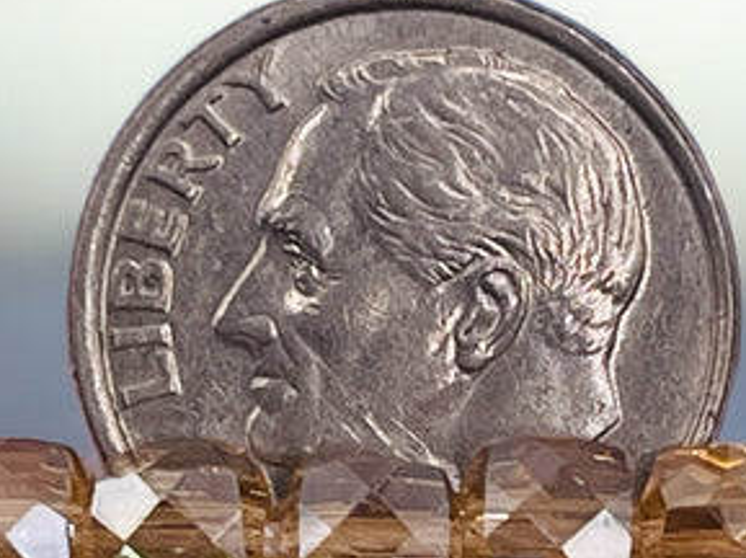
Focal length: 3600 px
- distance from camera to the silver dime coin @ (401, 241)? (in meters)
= 0.099
